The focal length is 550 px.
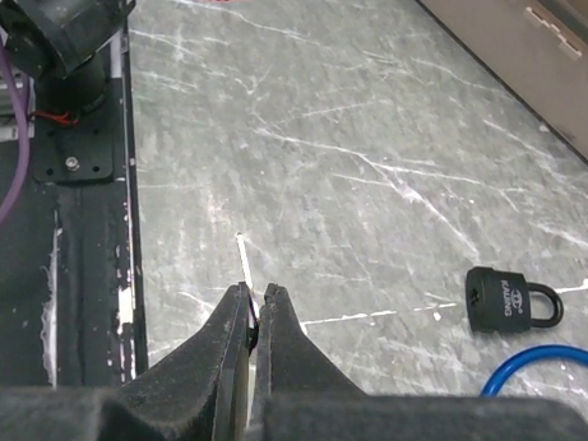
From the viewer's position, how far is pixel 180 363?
0.091 meters

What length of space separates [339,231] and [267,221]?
0.069 meters

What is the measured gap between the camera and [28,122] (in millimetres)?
510

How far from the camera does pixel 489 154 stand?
58.3 cm

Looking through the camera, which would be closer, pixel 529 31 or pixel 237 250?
pixel 237 250

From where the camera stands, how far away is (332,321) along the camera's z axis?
0.483 metres

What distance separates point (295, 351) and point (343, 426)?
65 mm

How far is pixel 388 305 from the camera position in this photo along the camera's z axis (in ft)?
1.631

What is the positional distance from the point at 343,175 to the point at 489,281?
16.7 centimetres

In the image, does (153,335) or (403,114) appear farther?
(403,114)

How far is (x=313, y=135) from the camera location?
22.04 inches

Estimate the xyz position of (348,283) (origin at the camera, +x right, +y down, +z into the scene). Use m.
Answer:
(0.049, 0.057, 0.500)

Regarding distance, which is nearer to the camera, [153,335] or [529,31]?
[153,335]

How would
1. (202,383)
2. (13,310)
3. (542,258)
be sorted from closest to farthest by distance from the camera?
(202,383)
(13,310)
(542,258)

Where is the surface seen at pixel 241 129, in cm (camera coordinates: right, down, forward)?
(-5.2, -9.0, 55.0)

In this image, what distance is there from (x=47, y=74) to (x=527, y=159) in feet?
1.540

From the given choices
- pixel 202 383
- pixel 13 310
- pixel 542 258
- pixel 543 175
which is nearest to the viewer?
pixel 202 383

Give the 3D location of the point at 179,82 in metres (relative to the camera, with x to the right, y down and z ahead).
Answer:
(-0.117, -0.141, 0.562)

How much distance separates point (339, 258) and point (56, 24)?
0.299 meters

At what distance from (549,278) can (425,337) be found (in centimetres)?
14.4

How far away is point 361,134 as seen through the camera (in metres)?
0.568

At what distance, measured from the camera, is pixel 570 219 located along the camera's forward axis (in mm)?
565

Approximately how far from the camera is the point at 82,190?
49.5cm
